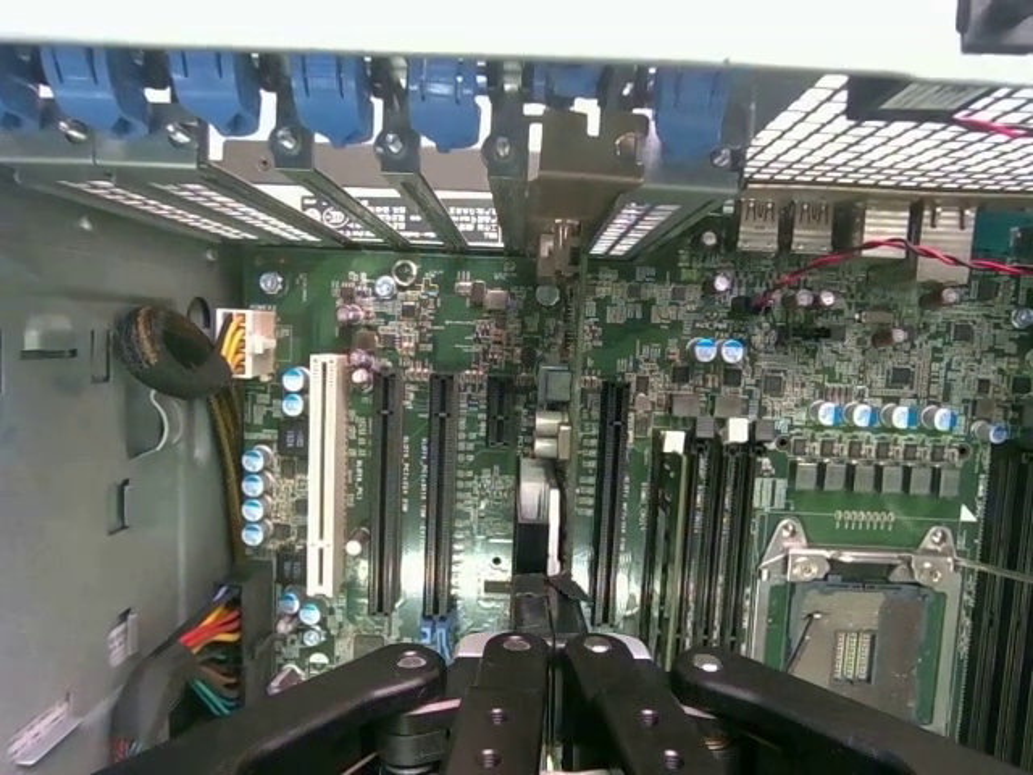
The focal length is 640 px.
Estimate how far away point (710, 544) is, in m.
0.233
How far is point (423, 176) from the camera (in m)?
0.127
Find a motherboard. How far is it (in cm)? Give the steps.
Position in the image: (751, 477)
Edge pixels: (245, 422), (987, 483)
Span in the image = sqrt((987 - 245)^2 + (483 - 422)^2) = 745 px
Actual span: about 27.3 cm
Depth = focal length * actual span / span in the image = 640 * 27.3 / 745 = 23.5 cm
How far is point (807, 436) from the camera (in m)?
0.230
